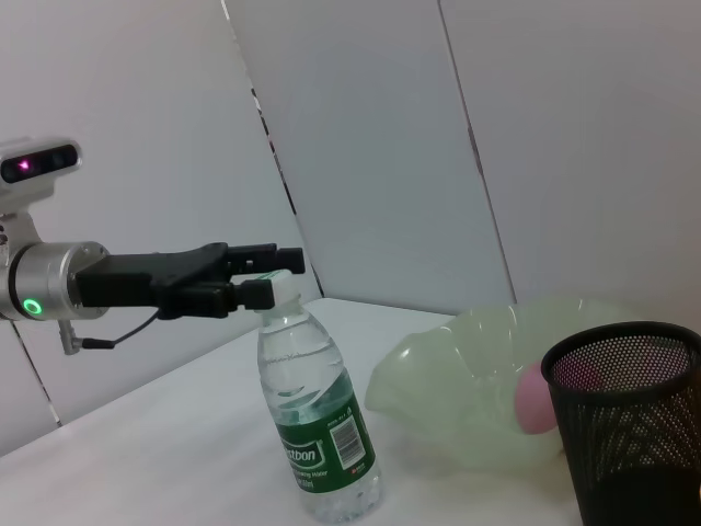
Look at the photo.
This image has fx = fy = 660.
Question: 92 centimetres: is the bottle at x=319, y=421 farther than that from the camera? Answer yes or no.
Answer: No

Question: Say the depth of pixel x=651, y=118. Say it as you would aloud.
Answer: Fifty centimetres

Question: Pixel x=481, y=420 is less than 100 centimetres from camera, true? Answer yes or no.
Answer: Yes

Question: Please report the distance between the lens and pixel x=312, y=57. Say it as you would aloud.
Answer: Eighty-one centimetres

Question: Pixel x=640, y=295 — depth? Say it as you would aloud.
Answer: Fifty-seven centimetres

